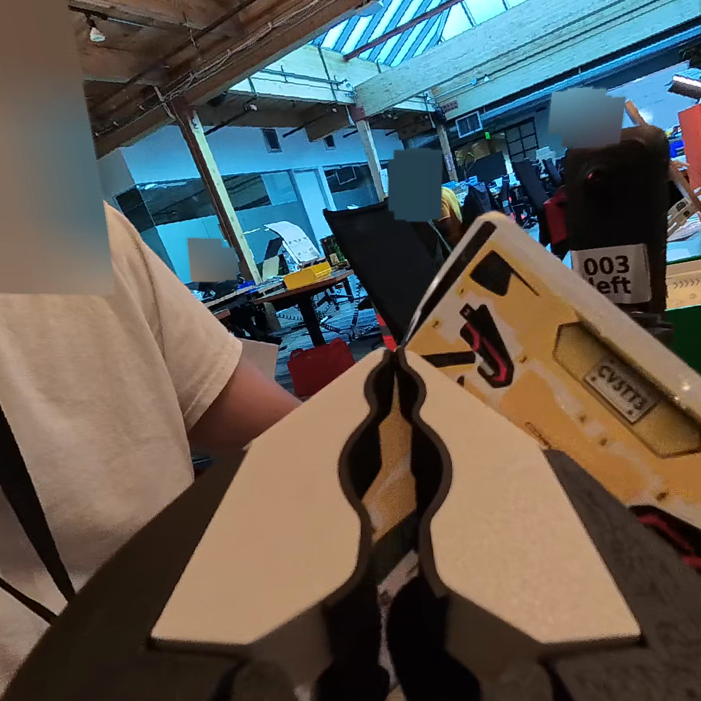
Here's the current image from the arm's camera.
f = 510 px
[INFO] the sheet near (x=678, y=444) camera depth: 11.5 cm.
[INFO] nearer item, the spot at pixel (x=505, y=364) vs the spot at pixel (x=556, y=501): The spot at pixel (x=556, y=501).
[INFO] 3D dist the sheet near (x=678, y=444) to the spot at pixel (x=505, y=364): 4.8 cm.
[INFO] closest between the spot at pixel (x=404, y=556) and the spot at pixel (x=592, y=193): The spot at pixel (x=404, y=556).
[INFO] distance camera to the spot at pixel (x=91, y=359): 35.0 cm.
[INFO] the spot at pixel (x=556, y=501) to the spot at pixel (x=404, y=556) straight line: 6.9 cm.
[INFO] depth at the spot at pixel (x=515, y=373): 13.9 cm.
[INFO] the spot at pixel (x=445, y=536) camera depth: 7.4 cm.
